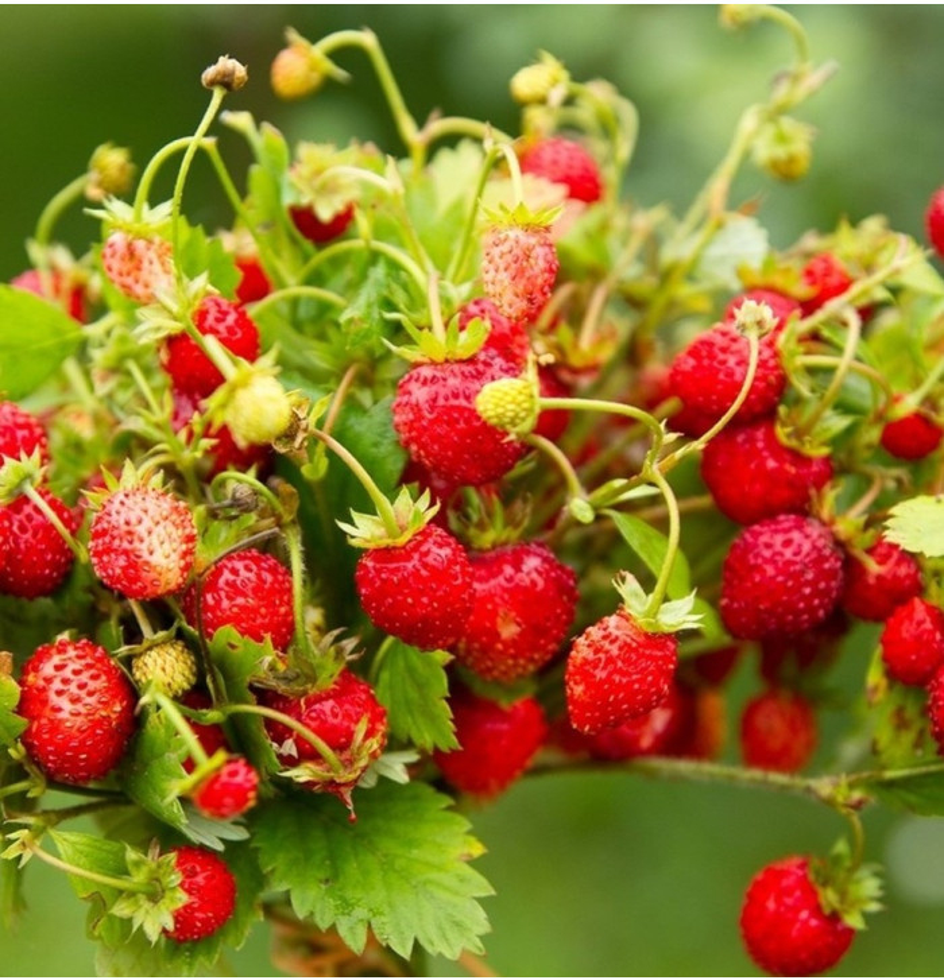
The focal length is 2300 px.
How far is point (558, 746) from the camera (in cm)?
30.8
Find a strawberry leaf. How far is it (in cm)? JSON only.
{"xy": [378, 868], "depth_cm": 26.4}
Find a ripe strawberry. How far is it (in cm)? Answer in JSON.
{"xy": [76, 711], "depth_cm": 24.6}
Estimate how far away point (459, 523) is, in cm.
26.8
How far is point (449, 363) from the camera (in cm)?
25.1
